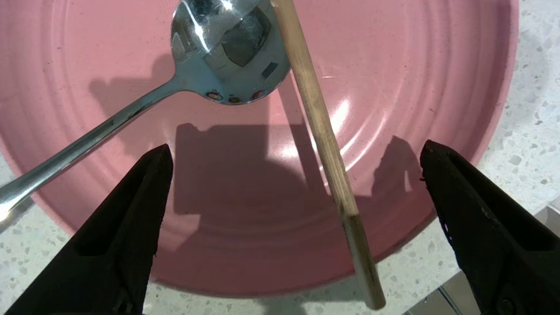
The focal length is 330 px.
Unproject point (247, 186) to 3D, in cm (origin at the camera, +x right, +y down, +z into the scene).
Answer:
(-1.5, 1.2, 14.2)

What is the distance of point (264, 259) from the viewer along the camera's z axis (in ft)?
0.43

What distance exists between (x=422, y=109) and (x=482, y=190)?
0.187ft

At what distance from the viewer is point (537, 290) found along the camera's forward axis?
65mm

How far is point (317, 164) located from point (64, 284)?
10.2cm

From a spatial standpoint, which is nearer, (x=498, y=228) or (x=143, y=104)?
(x=498, y=228)

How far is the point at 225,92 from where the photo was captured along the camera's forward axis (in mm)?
127

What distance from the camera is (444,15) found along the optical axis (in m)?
0.13

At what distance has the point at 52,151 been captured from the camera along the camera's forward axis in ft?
0.42

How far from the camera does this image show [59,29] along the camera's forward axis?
0.438ft

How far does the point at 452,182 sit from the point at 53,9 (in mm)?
162

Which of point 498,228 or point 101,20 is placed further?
point 101,20

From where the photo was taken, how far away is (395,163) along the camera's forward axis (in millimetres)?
138

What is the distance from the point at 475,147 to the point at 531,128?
0.05 metres

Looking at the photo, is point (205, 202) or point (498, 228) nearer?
point (498, 228)

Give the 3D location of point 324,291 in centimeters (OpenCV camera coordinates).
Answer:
(2.0, 6.1, 14.7)

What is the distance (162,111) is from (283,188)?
6.2cm

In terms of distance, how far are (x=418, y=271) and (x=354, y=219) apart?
0.06 meters

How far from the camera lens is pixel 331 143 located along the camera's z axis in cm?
11.0

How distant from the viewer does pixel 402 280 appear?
14.7cm

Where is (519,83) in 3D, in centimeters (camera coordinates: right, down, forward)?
(10.4, -3.2, 14.5)
